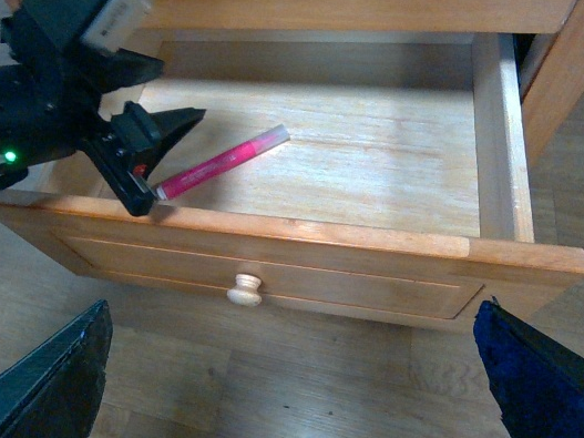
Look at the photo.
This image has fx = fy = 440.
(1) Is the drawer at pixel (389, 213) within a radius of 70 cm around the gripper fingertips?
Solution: Yes
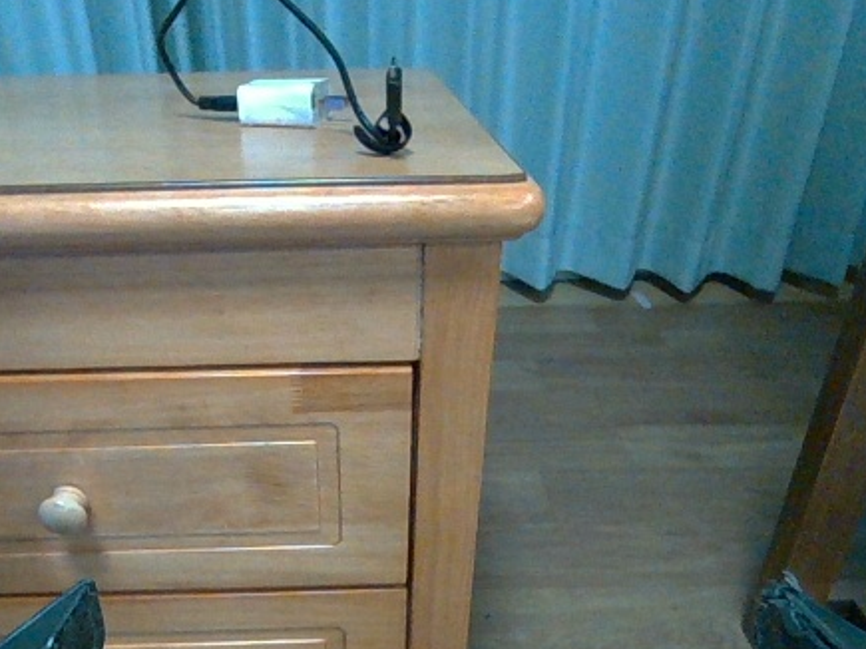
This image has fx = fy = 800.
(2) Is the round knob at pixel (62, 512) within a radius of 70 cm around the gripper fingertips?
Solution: Yes
